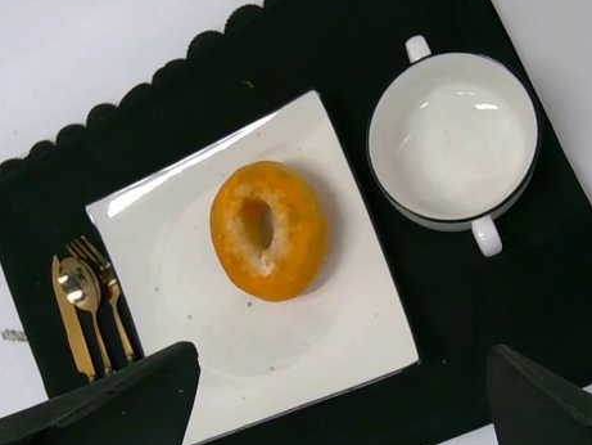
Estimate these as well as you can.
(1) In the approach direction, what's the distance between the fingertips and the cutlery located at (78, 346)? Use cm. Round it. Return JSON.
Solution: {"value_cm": 16}
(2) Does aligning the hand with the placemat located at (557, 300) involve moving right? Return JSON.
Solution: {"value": true}
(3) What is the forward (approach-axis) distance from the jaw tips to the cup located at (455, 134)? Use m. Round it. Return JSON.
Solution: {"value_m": 0.22}
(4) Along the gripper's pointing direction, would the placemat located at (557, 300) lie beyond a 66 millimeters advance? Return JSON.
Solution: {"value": true}
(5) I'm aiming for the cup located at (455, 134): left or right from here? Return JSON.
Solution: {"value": "right"}
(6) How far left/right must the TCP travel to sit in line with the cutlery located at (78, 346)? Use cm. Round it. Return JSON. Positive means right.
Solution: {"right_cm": -24}
